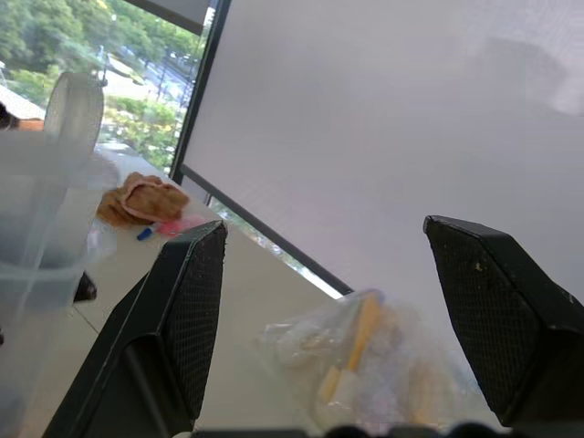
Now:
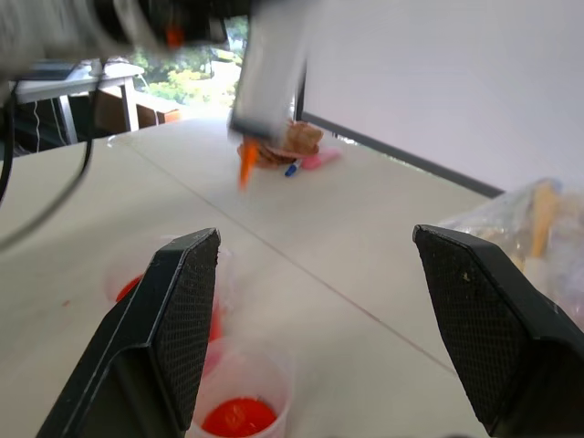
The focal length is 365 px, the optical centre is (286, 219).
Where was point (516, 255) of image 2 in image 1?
[335, 367]
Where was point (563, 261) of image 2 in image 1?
[370, 379]
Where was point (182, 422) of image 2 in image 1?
on the gripper
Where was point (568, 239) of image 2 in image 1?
[378, 355]
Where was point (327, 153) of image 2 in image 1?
[190, 221]
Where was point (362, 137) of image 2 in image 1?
[232, 205]
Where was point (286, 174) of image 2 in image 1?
[139, 238]
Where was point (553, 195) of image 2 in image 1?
[375, 307]
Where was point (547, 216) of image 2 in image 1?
[367, 329]
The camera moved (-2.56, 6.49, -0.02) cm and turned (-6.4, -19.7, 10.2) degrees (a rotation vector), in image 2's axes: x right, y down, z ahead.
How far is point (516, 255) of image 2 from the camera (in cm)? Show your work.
Match in image 1: (335, 367)
Lens distortion: small
With the camera's turn undone = (335, 367) rotated by (6.4, 19.7, -10.2) degrees = (495, 313)
Parallax in y = 313 - 255 = 58 px
Pixels from centre = 313 - 219 = 94 px
Depth = (focal length × move down - pixels from centre × move ahead) / parallax = (365 × 6.49 - 94 × (-0.02)) / 58 = (2368.85 - (-1.88)) / 58 = 2370.73 / 58 = 40.9 cm
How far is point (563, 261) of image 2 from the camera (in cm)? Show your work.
Match in image 1: (370, 379)
Lens distortion: small
With the camera's turn undone = (370, 379) rotated by (6.4, 19.7, -10.2) degrees = (541, 323)
Parallax in y = 323 - 261 = 62 px
Pixels from centre = 323 - 219 = 104 px
Depth = (focal length × move down - pixels from centre × move ahead) / parallax = (365 × 6.49 - 104 × (-0.02)) / 62 = (2368.85 - (-2.08)) / 62 = 2370.93 / 62 = 38.2 cm
